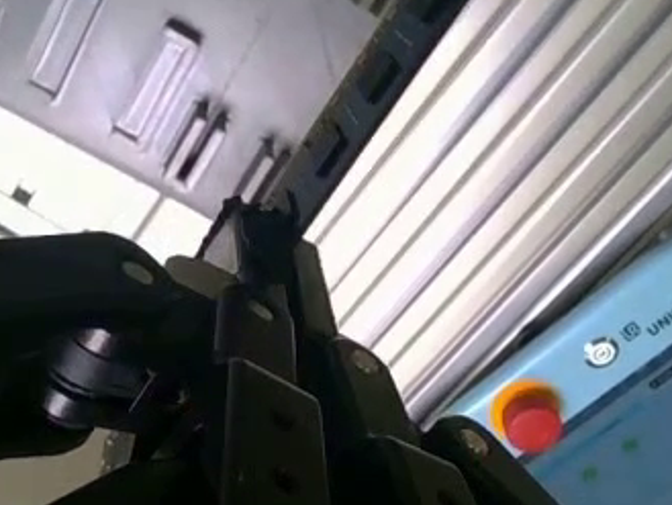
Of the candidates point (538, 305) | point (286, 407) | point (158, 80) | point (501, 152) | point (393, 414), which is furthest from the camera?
point (538, 305)

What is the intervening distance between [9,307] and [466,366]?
39.1 centimetres

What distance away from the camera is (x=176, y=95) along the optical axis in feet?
1.221

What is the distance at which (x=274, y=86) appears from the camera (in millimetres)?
377

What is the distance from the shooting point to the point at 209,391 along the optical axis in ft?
0.307

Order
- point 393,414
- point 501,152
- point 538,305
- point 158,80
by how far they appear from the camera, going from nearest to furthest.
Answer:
1. point 393,414
2. point 158,80
3. point 501,152
4. point 538,305

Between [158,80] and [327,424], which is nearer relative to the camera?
[327,424]

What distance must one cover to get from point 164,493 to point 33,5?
0.321 metres

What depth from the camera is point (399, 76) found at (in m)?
0.154

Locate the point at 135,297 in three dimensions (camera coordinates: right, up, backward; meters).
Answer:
(-0.026, -0.006, -0.104)

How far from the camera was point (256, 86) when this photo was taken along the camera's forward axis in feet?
1.235

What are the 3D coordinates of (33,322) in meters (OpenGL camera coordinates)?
(-0.035, -0.008, -0.090)

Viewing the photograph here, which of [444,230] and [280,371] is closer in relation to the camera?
[280,371]

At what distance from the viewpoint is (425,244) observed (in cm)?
42.6

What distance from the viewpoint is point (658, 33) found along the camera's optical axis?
1.297 feet

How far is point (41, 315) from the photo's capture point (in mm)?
91

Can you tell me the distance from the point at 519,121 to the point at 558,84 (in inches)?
0.93

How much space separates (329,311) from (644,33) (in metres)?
0.313

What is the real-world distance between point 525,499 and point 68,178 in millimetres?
332

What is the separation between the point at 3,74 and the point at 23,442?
12.00 inches

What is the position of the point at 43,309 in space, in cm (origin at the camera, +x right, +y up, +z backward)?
(-3.4, -0.7, -9.1)

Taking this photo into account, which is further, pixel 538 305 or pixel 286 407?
pixel 538 305

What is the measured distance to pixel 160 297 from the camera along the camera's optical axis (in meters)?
0.107
